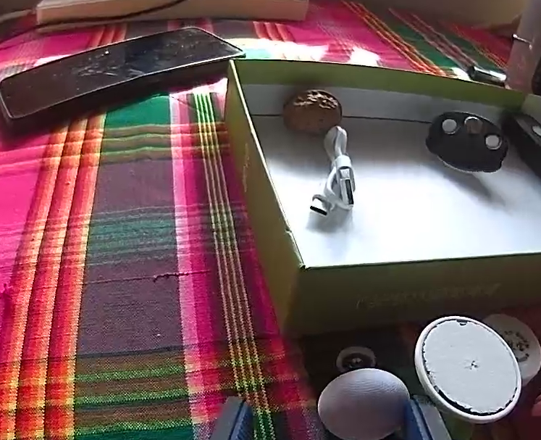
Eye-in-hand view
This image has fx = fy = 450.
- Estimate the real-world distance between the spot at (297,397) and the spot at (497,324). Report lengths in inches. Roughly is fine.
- Approximately 3 in.
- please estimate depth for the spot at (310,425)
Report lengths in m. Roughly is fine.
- Approximately 0.12 m.
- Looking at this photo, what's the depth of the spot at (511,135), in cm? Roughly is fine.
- Approximately 27 cm.
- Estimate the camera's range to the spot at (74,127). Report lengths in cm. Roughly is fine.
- Approximately 23 cm.
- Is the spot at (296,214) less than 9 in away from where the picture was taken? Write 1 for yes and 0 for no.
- 1
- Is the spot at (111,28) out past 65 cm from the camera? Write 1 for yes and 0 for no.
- 0
